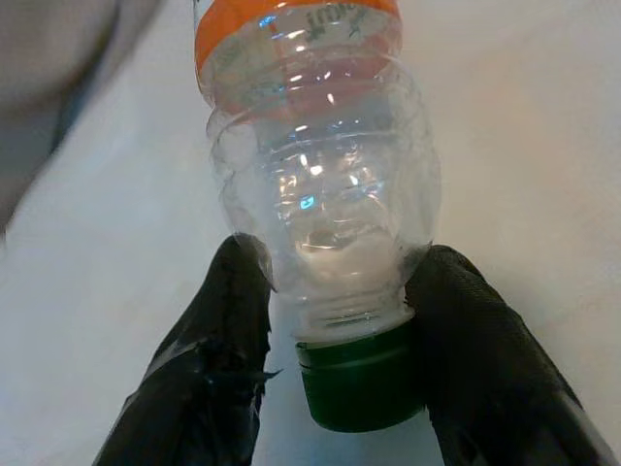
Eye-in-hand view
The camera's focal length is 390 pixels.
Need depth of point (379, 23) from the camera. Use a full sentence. The distance between the lens and point (379, 23) is 0.091m.
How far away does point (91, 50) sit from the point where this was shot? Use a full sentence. The distance from the camera to point (91, 50) is 0.213m.
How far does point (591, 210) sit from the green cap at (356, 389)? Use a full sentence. The distance of the green cap at (356, 389) from point (591, 210) is about 0.075m.
